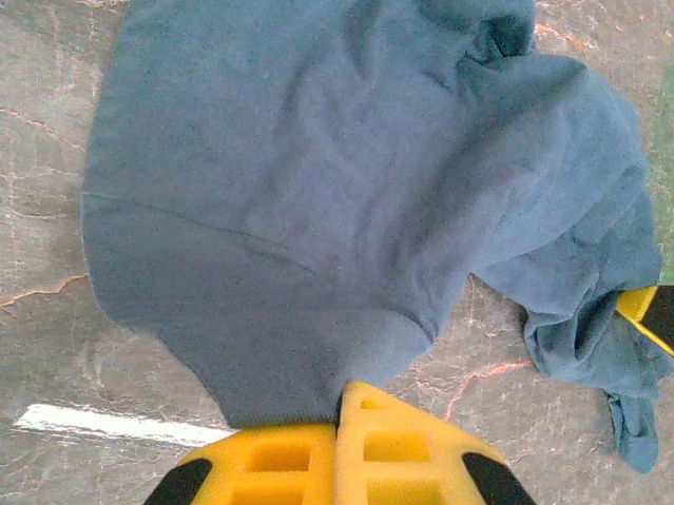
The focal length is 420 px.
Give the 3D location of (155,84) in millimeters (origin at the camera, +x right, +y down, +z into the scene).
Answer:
(-81, -75, 183)

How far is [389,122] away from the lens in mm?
244

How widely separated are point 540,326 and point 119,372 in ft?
0.931

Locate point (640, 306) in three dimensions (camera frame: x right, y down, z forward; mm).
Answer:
(256, 45, 349)

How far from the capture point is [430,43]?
0.249 m

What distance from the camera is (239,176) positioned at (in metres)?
0.203

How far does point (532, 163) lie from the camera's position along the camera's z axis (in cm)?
23.8

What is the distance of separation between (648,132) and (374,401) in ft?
1.554

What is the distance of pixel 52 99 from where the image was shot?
165 millimetres

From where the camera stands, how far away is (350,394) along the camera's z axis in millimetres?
86

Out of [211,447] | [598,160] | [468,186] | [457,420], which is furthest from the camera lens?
[457,420]

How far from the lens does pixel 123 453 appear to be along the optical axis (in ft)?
0.624

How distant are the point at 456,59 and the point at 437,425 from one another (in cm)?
24.6

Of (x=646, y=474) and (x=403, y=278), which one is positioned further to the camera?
(x=646, y=474)

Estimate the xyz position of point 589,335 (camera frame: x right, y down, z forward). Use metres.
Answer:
(0.206, 0.068, 0.338)

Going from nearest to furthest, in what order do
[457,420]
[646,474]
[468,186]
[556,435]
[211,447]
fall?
[211,447] → [468,186] → [457,420] → [556,435] → [646,474]

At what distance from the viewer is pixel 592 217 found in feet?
1.015

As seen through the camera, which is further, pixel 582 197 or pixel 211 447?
pixel 582 197

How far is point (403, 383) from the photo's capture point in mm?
275

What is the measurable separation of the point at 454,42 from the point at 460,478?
259mm

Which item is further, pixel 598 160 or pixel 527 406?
pixel 527 406

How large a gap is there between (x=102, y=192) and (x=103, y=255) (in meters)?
0.027

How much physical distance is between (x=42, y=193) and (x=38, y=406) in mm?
89
